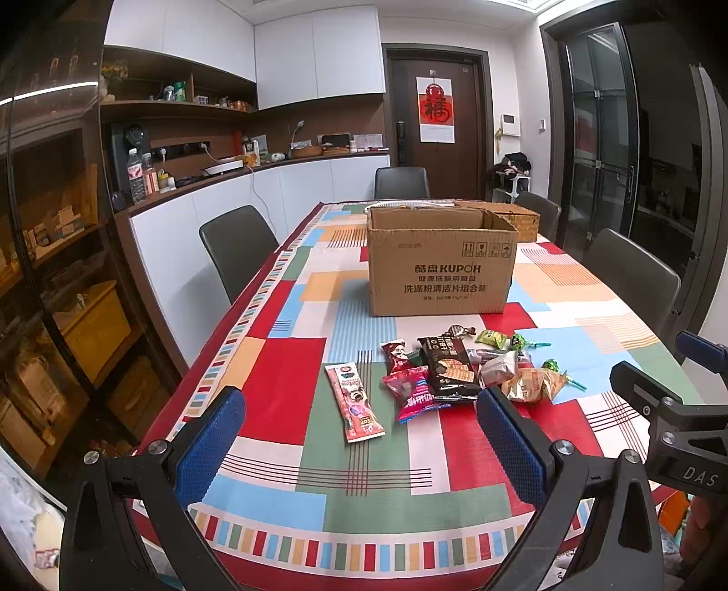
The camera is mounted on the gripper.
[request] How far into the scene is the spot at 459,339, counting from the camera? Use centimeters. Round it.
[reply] Somewhere near 36 centimeters.
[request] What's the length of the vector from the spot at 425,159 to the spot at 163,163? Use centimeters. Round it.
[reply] Approximately 214 centimeters.
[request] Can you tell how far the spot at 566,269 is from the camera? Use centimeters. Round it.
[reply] 57 centimeters.
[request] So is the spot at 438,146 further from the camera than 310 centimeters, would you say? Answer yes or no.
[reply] no
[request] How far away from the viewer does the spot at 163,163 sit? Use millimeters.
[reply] About 1136 millimeters.
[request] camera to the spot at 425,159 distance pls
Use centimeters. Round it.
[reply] It's roughly 227 centimeters from the lens.
